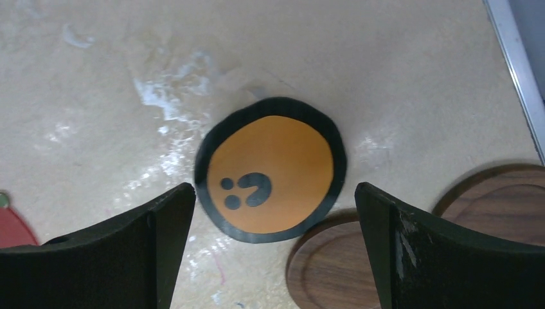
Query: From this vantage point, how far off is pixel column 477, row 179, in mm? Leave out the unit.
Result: 156
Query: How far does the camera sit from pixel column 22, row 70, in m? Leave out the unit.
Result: 0.138
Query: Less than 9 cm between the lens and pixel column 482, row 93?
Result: no
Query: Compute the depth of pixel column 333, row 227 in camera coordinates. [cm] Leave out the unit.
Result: 16.4
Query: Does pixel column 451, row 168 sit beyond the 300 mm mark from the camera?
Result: no
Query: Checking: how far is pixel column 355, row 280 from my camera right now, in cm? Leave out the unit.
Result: 18.2
